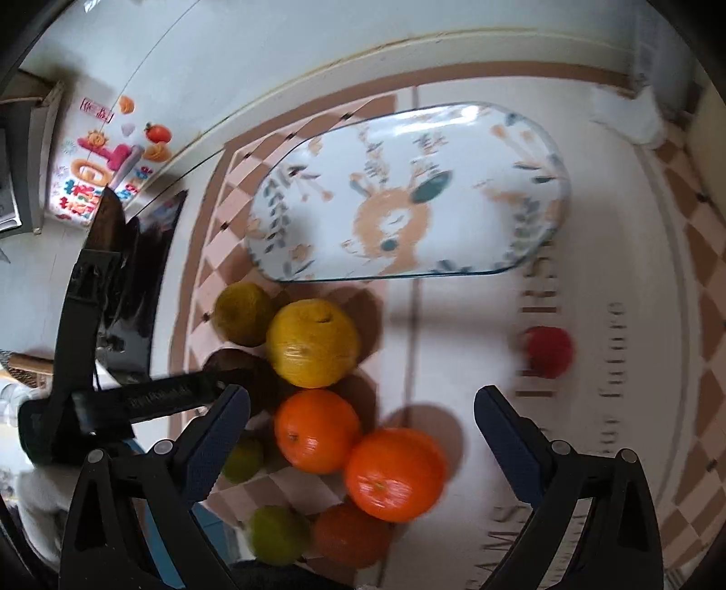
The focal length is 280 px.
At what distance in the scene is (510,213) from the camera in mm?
169

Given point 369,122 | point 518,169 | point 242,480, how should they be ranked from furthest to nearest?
point 369,122
point 242,480
point 518,169

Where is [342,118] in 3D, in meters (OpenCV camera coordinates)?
(-0.021, -0.223, 0.274)

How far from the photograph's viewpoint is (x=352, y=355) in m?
0.182

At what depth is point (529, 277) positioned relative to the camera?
16.5 cm

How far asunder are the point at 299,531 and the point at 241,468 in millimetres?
75

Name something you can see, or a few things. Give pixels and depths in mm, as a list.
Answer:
- orange [394, 474]: 134 mm

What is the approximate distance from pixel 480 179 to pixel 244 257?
0.249 m

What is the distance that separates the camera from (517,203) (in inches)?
6.55

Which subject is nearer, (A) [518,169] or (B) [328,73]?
(A) [518,169]

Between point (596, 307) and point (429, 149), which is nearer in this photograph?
point (596, 307)

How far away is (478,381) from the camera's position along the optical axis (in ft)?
0.552

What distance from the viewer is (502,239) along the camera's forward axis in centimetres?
16.6

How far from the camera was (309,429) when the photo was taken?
6.37 inches

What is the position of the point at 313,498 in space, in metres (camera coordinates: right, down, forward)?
(-0.041, 0.164, 0.200)

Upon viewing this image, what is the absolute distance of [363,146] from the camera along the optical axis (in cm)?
23.4

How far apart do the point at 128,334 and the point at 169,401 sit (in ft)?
1.608

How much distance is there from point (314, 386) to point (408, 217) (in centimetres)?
14.1
